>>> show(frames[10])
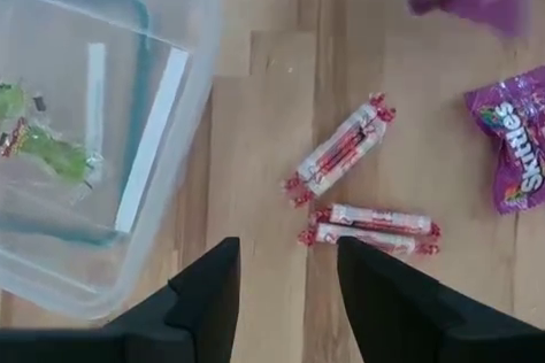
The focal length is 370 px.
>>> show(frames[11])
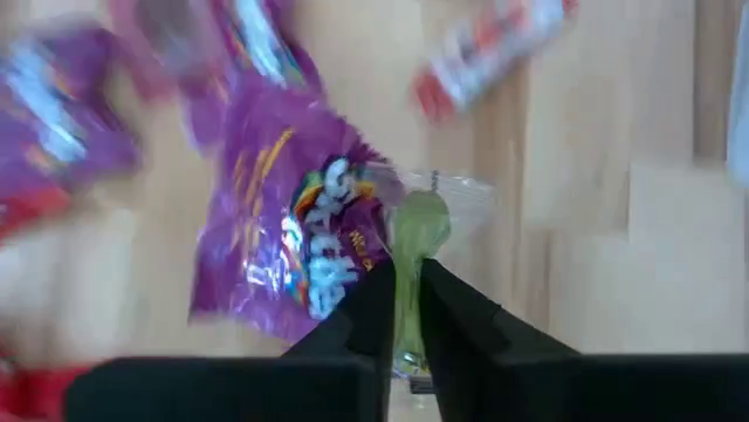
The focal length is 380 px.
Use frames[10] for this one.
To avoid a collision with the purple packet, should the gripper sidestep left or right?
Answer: left
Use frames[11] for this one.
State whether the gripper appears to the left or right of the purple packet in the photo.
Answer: right
